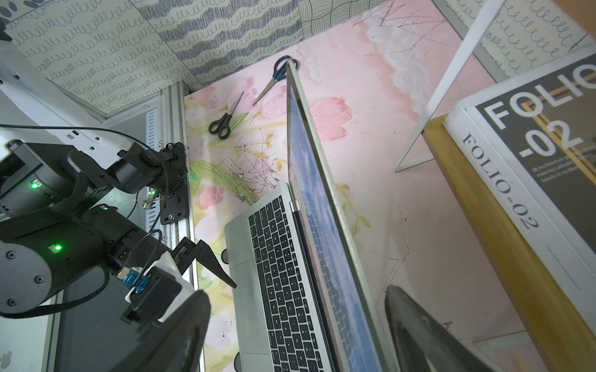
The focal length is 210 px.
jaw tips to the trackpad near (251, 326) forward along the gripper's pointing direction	139 millimeters
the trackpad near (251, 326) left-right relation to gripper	left
